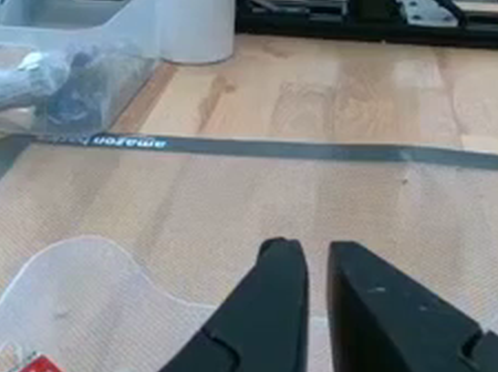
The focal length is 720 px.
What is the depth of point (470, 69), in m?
0.679
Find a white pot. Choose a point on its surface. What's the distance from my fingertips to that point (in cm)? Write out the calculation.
Where the fingertips would meet: pixel (318, 266), depth ≈ 10.9 cm
White pot: pixel (195, 5), depth ≈ 64.2 cm
Forward = object depth − fingertip depth = 64.2 − 10.9 = 53.3 cm
Right of the fingertips ≈ -5.8 cm
Down from the fingertips ≈ -14.3 cm
Straight-line distance = √(forward² + right² + down²) = √(53.3² + (-5.8)² + (-14.3)²) = 55.5 cm
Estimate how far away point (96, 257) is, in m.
0.396
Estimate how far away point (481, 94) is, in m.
0.625
